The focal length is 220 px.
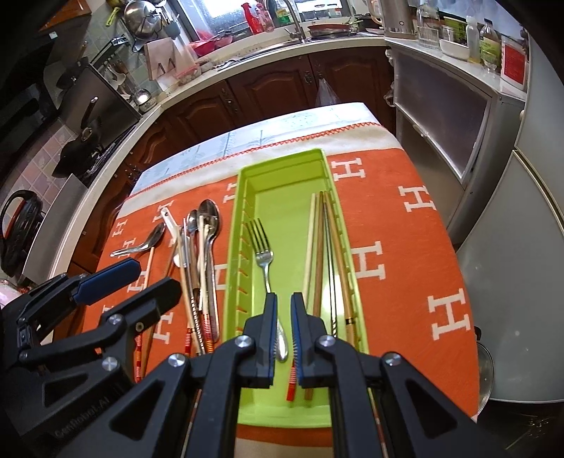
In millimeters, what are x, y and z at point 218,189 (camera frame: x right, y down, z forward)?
(-111, -93, 353)

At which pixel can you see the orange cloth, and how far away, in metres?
(405, 246), 0.208 metres

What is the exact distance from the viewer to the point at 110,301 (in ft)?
1.003

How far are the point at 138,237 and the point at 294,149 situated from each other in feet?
1.144

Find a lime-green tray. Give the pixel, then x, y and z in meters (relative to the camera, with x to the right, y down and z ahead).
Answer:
(282,168), at (-0.001, -0.102, 0.285)

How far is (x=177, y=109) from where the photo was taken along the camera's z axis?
0.796 meters

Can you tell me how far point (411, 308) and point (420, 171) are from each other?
849 mm

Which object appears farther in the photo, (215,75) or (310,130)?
(215,75)

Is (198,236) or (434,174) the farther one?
(434,174)

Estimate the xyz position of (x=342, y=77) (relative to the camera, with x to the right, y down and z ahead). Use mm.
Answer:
(260, -725, 714)

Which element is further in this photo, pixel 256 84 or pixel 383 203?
pixel 256 84

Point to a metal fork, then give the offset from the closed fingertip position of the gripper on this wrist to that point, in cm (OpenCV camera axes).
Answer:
[262,253], offset (-2.4, -2.4, 12.2)

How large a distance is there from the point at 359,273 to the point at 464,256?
0.651 m

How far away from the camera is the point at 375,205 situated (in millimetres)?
246

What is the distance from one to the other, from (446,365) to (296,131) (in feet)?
1.450

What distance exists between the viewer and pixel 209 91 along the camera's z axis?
748 millimetres

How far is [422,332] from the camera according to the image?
0.520 feet

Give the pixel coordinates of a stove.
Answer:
(104,157)

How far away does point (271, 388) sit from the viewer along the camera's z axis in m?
0.173

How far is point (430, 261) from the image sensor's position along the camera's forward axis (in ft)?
0.622

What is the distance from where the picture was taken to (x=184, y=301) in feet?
0.840
